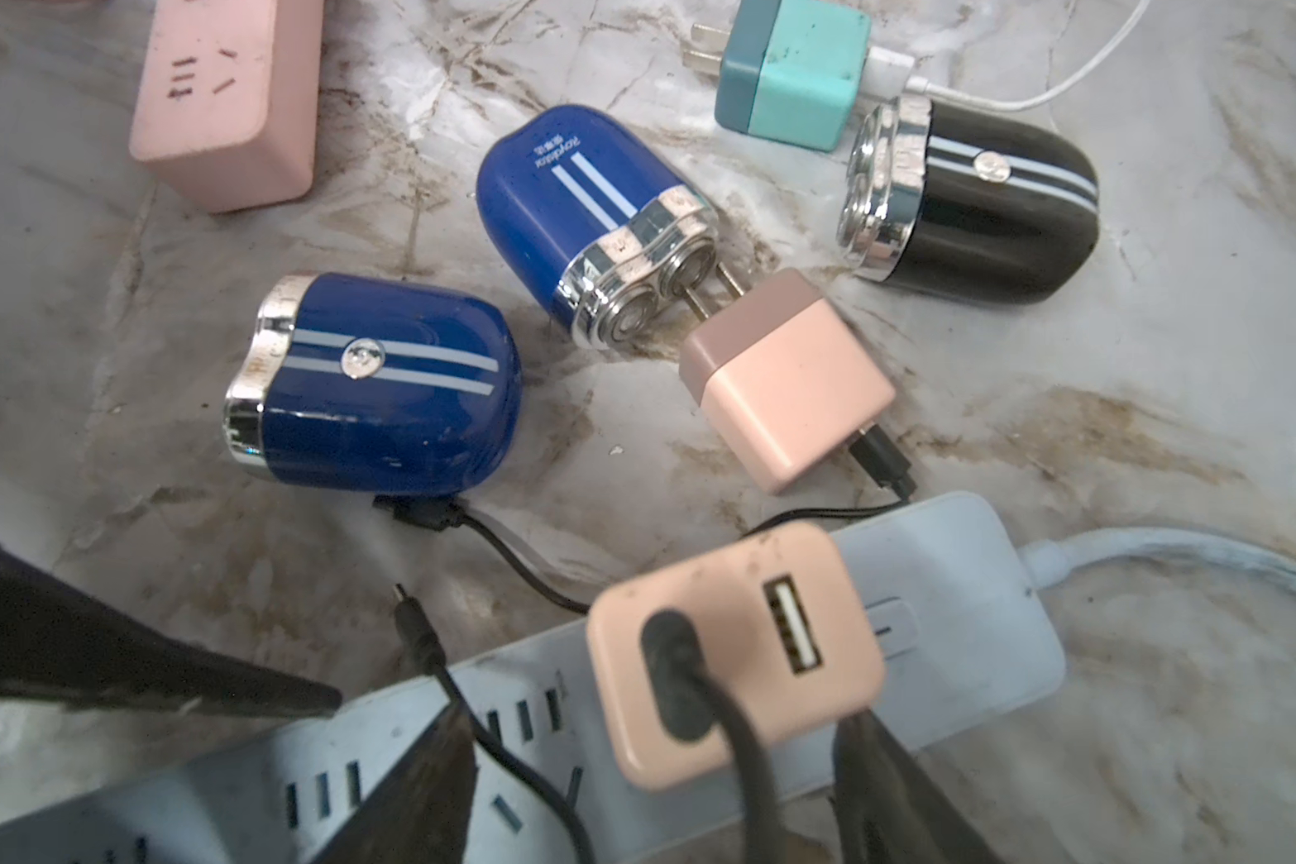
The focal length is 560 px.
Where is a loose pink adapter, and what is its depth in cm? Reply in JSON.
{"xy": [791, 377], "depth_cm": 14.5}
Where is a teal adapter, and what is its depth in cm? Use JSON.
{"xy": [801, 67], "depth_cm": 18.2}
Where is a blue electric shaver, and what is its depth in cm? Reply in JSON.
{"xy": [379, 402], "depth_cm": 13.7}
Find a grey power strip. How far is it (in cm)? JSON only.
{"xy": [945, 600], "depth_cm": 12.3}
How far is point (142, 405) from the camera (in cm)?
17.1
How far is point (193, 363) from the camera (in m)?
0.176
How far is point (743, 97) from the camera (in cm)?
19.1
